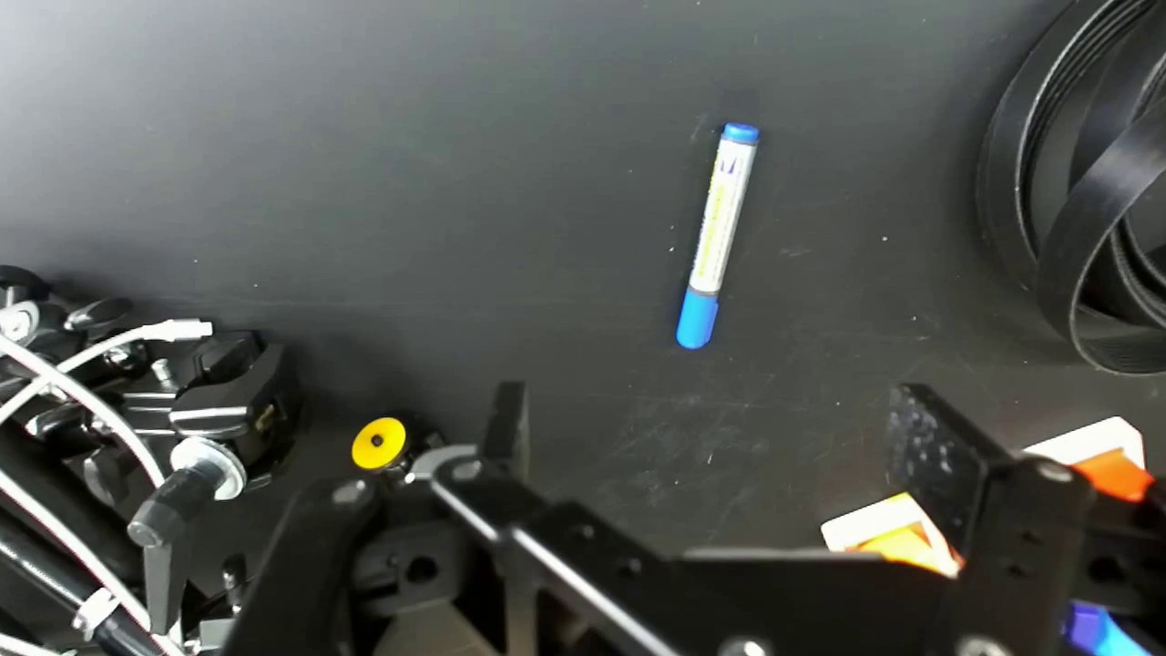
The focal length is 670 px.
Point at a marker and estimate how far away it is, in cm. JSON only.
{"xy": [739, 138], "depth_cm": 33.5}
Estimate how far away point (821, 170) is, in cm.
36.0
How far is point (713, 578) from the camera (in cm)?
9.0
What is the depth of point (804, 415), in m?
0.440
